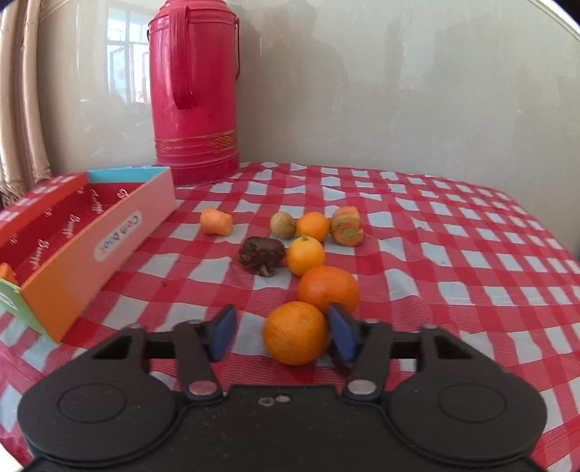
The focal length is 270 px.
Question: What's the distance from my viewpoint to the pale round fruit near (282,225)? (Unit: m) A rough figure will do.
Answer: Somewhere near 0.26 m.

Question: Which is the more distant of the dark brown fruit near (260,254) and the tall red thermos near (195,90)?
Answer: The farther one is the tall red thermos.

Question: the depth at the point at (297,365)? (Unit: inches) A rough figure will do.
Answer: It's 6 in away.

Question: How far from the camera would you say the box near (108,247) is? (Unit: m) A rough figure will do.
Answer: Maybe 0.20 m.

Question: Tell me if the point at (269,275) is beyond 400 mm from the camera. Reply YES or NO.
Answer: NO.

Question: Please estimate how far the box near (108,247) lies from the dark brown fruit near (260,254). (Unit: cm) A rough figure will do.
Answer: It's about 14 cm.

